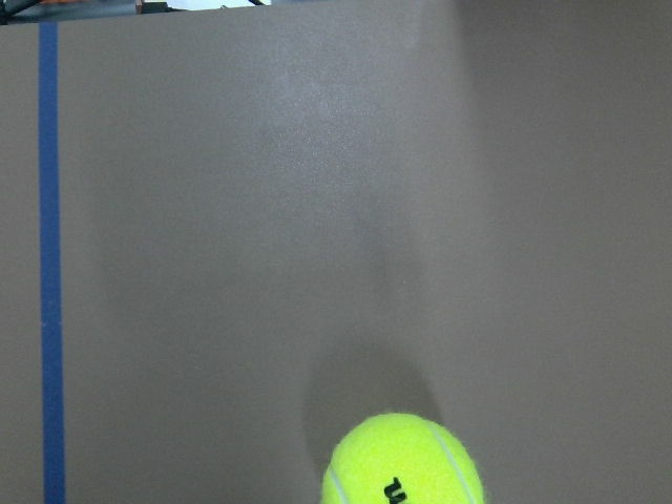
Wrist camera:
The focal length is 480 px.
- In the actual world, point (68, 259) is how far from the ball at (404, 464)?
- Approximately 19.3 cm.
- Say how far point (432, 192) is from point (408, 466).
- 14.3 cm
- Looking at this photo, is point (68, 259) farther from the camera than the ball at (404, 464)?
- Yes.
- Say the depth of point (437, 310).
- I'd estimate 25.9 cm.
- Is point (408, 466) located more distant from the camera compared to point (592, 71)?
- No.
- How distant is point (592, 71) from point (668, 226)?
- They're about 10.0 cm apart.
